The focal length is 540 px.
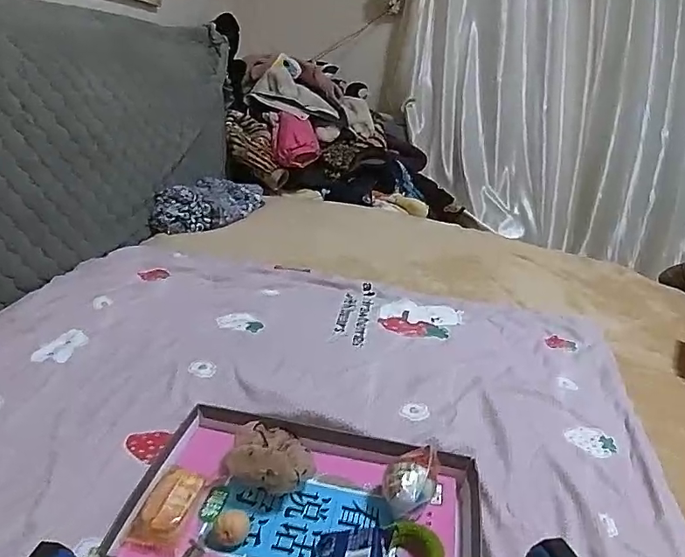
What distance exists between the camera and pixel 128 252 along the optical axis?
1047 millimetres

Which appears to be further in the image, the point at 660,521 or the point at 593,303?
the point at 593,303

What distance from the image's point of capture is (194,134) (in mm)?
1570

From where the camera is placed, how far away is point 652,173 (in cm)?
247.3

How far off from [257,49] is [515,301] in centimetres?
214.7

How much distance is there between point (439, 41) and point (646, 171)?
1236 mm

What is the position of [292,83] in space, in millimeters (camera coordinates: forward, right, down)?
(2049, -186, -788)

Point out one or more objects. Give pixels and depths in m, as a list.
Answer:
- orange snack pack [166,501]: 0.418 m
- small orange ball [232,527]: 0.406 m
- shallow tray [473,547]: 0.422 m
- wrapped egg [411,482]: 0.457 m
- brown plush toy [268,452]: 0.456 m

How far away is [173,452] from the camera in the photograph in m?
0.498

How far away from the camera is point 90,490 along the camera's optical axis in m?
0.445

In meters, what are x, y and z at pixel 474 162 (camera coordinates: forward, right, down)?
(2.514, 0.635, -0.578)

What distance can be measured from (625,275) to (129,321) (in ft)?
4.700

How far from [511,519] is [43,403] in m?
0.543

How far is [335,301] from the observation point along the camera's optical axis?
93.9 centimetres

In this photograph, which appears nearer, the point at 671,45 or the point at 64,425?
the point at 64,425

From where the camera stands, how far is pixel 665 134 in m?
2.403

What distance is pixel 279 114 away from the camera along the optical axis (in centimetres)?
194.2

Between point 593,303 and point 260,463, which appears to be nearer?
point 260,463
